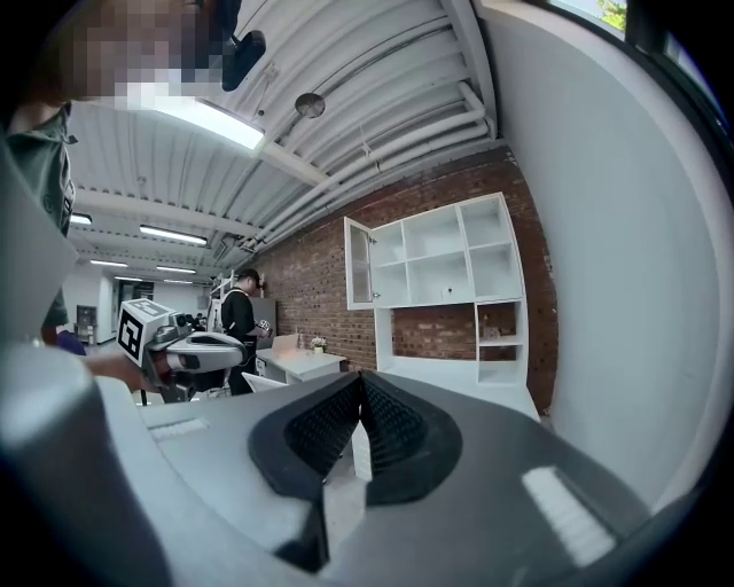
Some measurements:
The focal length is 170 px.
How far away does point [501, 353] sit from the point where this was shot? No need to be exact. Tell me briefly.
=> The range from the camera to point [501, 353] is 3 feet.
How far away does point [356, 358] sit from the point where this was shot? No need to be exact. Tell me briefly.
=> The range from the camera to point [356, 358] is 6 feet.
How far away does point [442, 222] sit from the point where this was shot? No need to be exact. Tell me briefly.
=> The range from the camera to point [442, 222] is 4 feet.
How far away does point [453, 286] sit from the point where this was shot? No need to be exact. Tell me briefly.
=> The range from the camera to point [453, 286] is 4 feet.
